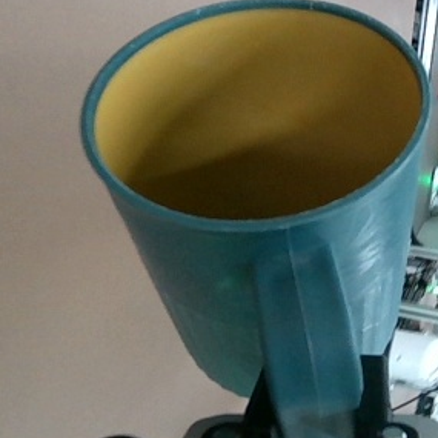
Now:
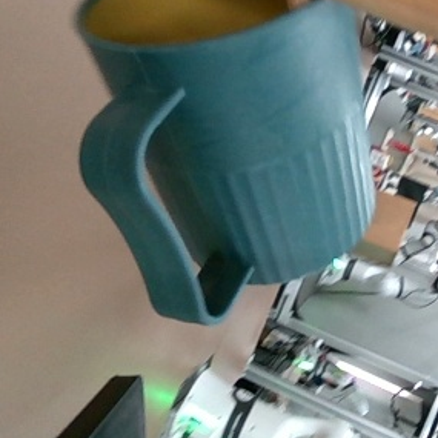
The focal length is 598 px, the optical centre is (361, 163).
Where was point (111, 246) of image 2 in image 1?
hidden
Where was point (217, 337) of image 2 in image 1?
hidden
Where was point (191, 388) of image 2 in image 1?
hidden
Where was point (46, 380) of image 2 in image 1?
[156, 352]
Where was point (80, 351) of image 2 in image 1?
hidden
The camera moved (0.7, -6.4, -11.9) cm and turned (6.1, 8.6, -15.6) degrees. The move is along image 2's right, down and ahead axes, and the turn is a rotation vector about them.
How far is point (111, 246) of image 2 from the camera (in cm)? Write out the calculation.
Same point in image 1: hidden, so can't triangulate
Depth: about 68.0 cm
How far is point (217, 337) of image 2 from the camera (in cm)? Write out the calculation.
Same point in image 1: hidden, so can't triangulate
Depth: about 142.3 cm
